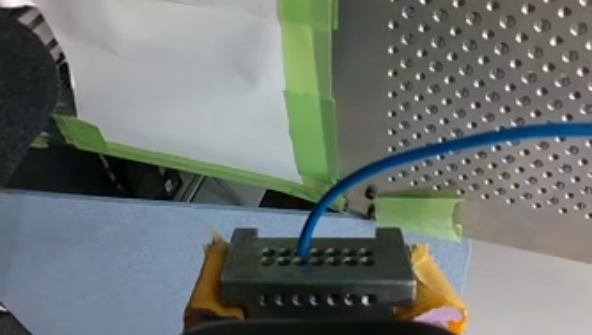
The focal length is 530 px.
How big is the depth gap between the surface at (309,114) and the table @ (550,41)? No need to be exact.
Around 0.12 metres.
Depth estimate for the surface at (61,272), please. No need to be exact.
Around 0.69 metres.
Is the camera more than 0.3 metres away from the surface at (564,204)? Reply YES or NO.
YES.
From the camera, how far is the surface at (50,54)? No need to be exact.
Around 0.54 metres.
